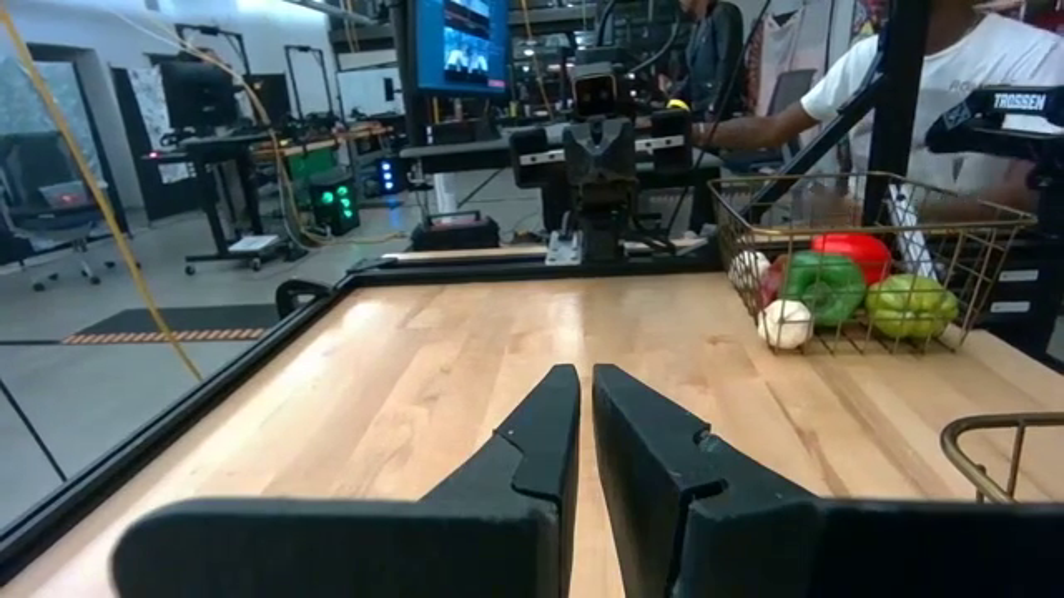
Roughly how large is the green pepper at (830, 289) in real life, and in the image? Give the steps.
True span ≈ 7.3 cm
Endpoints: (786, 276), (863, 300)
Apparent span = √((863 − 786)² + (300 − 276)²) = 81 px
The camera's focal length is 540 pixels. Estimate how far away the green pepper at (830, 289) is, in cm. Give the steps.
Depth = focal length × true span ÷ apparent span = 540 × 7.3 ÷ 81 = 48.7 cm
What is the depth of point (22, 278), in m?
4.455
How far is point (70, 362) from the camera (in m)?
2.811
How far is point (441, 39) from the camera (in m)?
1.345
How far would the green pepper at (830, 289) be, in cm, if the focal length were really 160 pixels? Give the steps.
Depth = focal length × true span ÷ apparent span = 160 × 7.3 ÷ 81 = 14.4 cm
